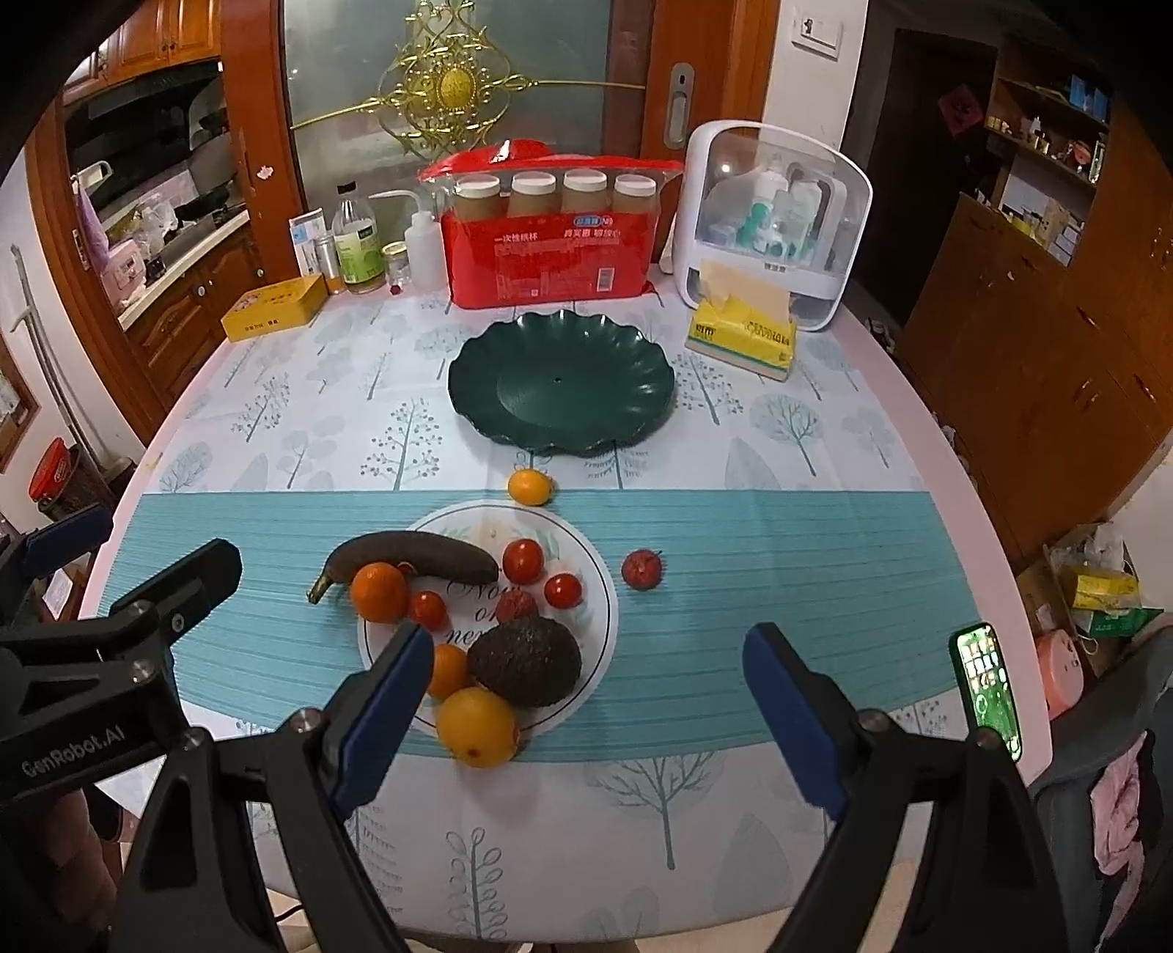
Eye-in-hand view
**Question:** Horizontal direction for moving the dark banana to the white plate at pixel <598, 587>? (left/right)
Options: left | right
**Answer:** right

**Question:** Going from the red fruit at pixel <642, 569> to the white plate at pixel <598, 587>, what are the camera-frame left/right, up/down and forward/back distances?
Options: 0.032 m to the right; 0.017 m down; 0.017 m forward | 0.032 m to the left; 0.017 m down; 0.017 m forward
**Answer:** 0.032 m to the left; 0.017 m down; 0.017 m forward

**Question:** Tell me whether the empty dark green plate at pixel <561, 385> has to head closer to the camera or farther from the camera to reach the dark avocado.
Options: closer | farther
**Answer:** closer

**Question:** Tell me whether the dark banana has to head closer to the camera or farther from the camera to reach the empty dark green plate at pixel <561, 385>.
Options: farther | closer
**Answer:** farther

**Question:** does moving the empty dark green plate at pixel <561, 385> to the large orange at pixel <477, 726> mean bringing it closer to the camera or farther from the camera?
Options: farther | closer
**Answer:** closer

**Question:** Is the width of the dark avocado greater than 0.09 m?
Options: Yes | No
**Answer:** No

